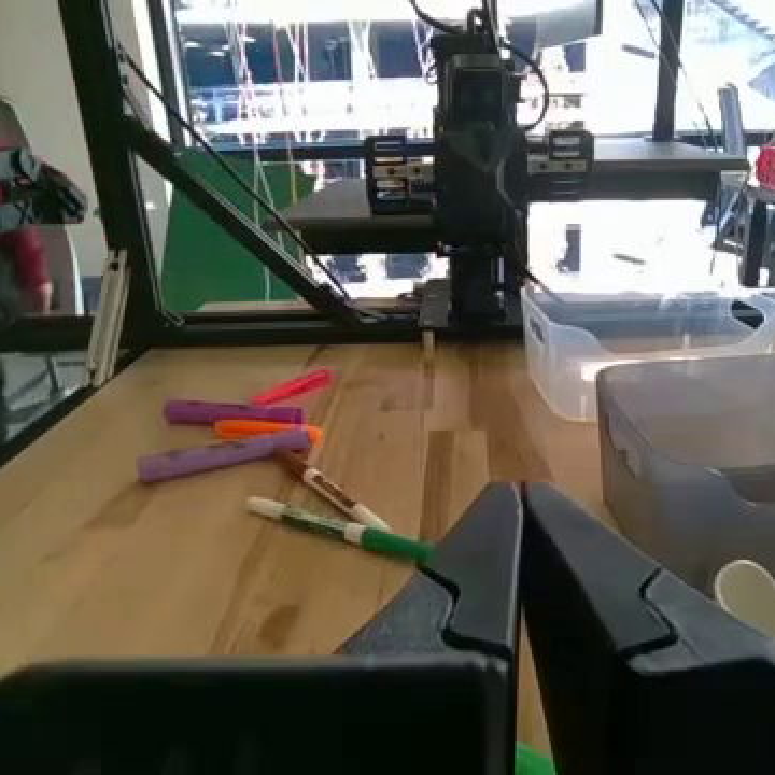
Question: Imagine looking back at the camera from the far side of the scene. Would the green marker located at [382, 541] be on your left or right compared to the purple marker located at [175, 463]?
Answer: Left

Question: If the purple marker located at [175, 463] were slid straight toward the green marker located at [382, 541], would it move right or left across the image?
Answer: Right

